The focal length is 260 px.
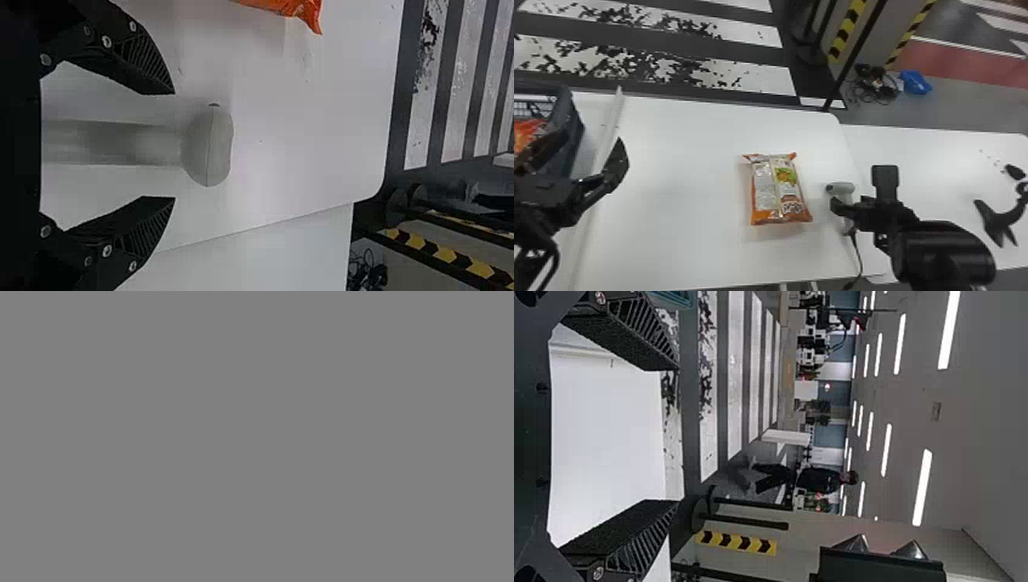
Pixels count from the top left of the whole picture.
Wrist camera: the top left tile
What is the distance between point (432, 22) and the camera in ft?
6.737

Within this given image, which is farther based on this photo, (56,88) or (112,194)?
(112,194)

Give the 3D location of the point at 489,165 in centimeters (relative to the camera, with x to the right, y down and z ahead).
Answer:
(305.0, 28.3, 349.0)

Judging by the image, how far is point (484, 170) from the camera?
3.403m

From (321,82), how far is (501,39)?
3.994 metres

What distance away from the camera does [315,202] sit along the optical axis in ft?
1.234

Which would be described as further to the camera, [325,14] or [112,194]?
[325,14]

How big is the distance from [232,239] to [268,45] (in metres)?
0.247

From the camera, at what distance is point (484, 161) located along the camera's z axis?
10.983 feet

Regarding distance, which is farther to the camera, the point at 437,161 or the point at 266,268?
the point at 437,161

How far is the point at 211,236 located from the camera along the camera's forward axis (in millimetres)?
284

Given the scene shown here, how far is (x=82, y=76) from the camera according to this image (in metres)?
0.201

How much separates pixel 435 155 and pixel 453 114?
484 mm

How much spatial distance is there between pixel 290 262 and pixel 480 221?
220.8cm

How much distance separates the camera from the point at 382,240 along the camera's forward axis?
1.317 metres

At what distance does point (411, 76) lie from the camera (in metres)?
1.979

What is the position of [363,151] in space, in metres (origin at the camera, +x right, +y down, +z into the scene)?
(0.166, 0.013, 0.429)
